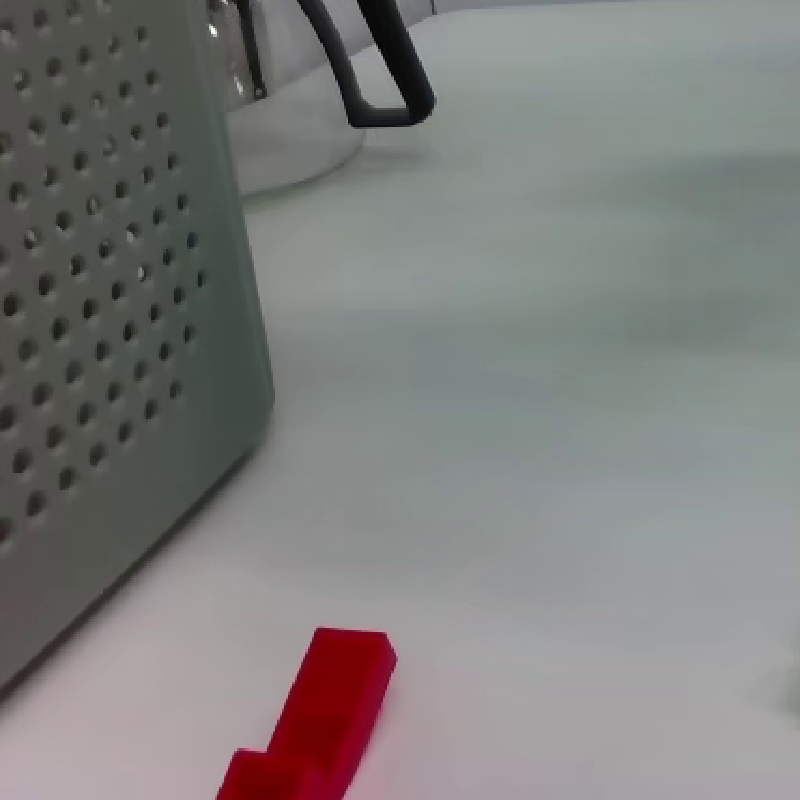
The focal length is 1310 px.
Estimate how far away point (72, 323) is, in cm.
27.9
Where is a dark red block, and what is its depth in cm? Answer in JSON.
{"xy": [332, 704], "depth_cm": 24.5}
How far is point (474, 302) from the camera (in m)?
0.45
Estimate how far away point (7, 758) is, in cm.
26.1
